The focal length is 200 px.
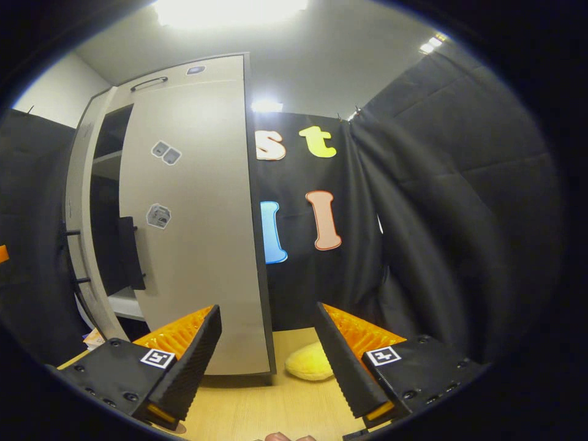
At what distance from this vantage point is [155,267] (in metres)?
0.268

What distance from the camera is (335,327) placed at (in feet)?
0.345

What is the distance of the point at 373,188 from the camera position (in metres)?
1.001

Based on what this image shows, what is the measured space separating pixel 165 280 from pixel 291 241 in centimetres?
60.9

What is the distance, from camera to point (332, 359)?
0.091 meters

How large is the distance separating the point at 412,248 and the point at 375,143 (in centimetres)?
65.6

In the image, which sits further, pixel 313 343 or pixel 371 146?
pixel 371 146

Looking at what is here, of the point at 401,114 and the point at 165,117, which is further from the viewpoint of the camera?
the point at 401,114

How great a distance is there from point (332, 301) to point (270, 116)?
1.231 metres

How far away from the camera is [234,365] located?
318 millimetres

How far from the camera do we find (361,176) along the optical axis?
1062 mm

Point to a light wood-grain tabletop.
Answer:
[266, 404]

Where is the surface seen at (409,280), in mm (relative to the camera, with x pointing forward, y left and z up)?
(741, -536, -297)

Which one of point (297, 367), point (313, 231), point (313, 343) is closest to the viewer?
point (297, 367)

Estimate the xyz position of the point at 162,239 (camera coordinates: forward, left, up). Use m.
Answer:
(0.273, 0.220, -0.035)

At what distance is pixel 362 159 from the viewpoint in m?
1.085

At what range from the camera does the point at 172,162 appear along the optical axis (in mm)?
277

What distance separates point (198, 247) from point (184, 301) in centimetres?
12.2
